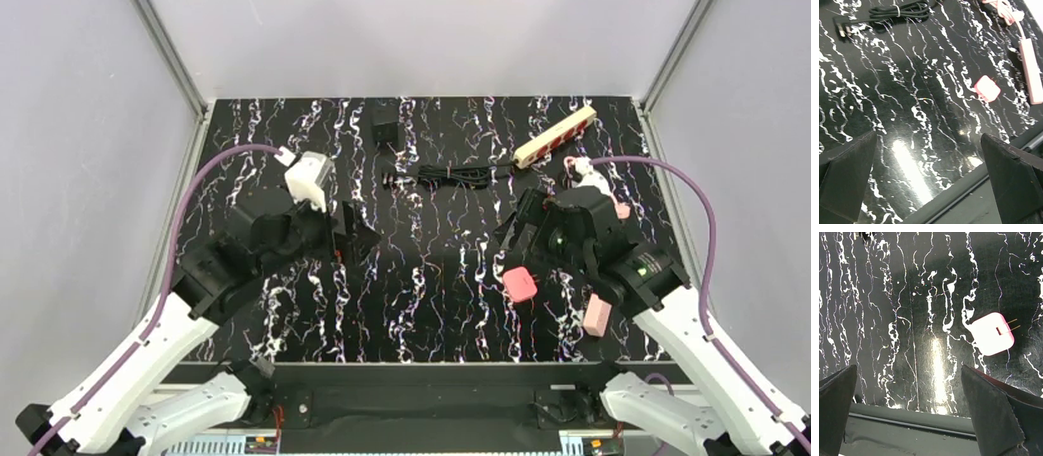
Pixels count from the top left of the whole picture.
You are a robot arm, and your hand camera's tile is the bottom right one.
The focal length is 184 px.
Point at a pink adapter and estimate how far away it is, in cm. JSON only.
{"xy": [992, 334], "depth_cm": 30.5}
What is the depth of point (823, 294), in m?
0.526
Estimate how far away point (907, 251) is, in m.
0.388
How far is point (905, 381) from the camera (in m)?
0.415
